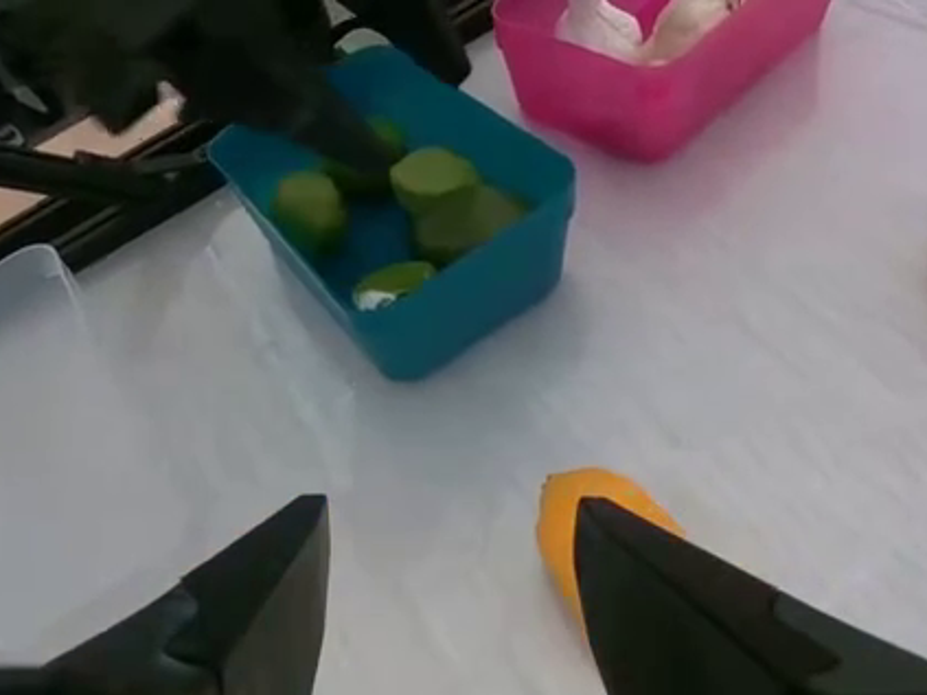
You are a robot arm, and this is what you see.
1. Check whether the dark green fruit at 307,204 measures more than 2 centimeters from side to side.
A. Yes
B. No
A.
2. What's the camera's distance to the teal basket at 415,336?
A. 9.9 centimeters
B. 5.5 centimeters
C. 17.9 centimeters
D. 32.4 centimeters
D.
